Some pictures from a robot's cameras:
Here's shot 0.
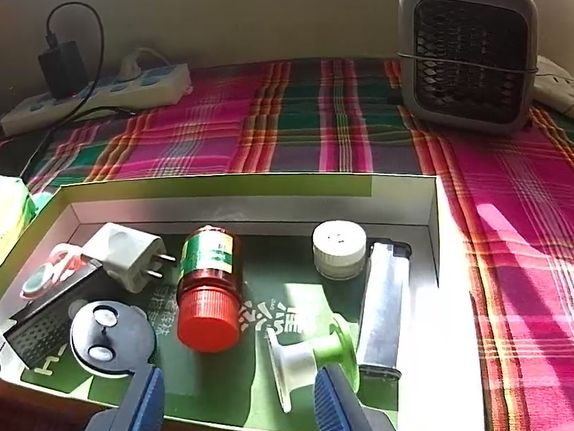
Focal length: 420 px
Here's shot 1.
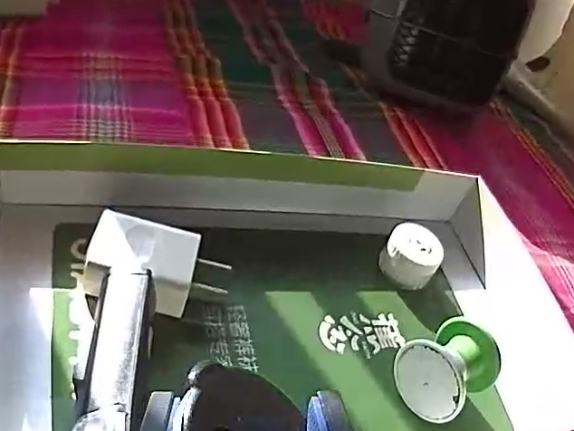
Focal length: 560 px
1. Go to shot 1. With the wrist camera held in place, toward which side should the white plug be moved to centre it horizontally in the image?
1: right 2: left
1
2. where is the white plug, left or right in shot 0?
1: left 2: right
1
